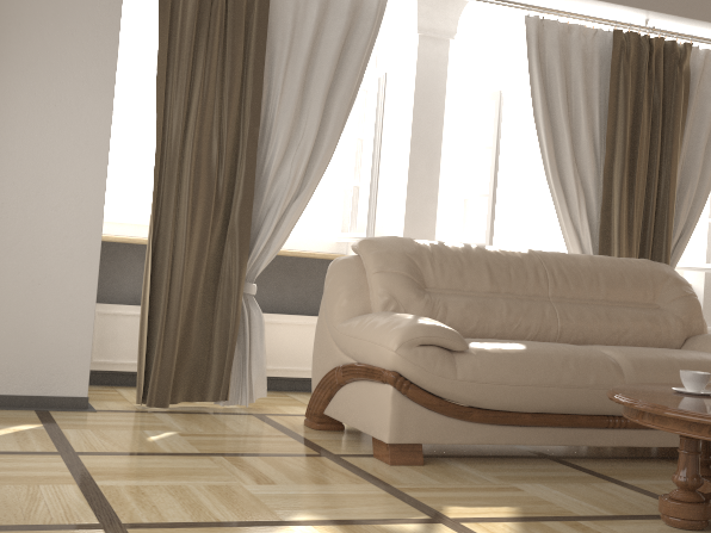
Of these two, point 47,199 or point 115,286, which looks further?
point 115,286

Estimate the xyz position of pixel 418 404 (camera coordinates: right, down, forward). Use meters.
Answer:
(0.24, 0.53, 4.12)

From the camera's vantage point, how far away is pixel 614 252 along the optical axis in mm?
5941

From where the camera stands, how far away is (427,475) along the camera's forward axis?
393 cm

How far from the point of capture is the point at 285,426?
4.81 meters

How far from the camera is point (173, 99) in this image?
501 cm

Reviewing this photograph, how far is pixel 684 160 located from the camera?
6267 millimetres

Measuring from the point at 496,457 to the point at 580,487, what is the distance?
0.55 m

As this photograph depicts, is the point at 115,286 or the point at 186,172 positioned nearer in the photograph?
the point at 186,172

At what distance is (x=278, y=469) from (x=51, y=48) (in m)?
2.19

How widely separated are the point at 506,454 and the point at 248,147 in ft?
6.27

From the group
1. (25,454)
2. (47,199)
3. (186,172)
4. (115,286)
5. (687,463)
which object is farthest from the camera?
(115,286)

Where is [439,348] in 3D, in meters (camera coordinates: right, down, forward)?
(0.33, 0.32, 4.15)

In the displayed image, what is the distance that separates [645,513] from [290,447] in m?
1.41

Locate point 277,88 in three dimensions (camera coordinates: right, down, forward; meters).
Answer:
(-0.39, -0.89, 5.27)

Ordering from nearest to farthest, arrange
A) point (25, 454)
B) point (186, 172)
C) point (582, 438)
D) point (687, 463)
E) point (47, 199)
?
point (687, 463)
point (25, 454)
point (582, 438)
point (47, 199)
point (186, 172)

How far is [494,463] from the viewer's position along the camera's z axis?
4.29m

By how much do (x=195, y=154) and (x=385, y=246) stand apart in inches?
40.8

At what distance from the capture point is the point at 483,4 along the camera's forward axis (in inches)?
237

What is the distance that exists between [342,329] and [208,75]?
1442 millimetres

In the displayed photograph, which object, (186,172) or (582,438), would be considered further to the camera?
(186,172)

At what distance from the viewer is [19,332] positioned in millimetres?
4676

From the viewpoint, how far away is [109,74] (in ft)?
15.7
